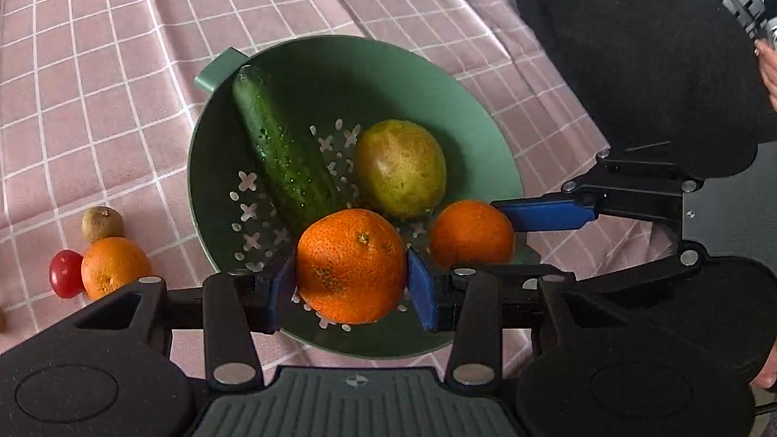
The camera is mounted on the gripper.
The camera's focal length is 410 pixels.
Would shifting the green perforated colander to the right, in the camera's view, reduce its clearance from the cucumber? Answer: no
On the horizontal interval spanning the centers of the pear and the cucumber, which end, right or left, is the cucumber at? Answer: left
